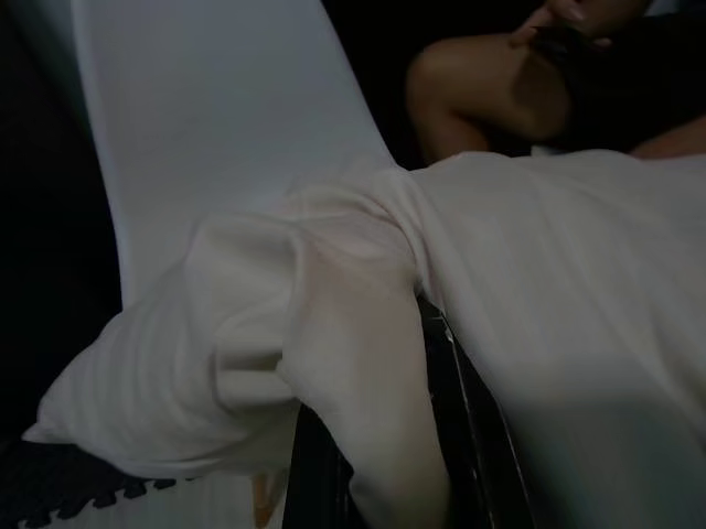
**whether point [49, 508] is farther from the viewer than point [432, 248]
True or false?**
true

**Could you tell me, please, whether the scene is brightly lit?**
No, it is dim.

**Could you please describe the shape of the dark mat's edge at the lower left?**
It has a jagged, interlocking edge like a puzzle piece.

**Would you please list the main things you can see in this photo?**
White fabric, black gripper, dark mat, person's bent leg and hand

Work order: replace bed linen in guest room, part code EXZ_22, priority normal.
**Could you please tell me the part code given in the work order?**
EXZ_22

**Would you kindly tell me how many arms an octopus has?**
An octopus has eight arms.

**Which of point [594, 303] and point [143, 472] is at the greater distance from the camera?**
point [143, 472]

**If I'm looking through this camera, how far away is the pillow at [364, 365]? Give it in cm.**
6.5 centimeters

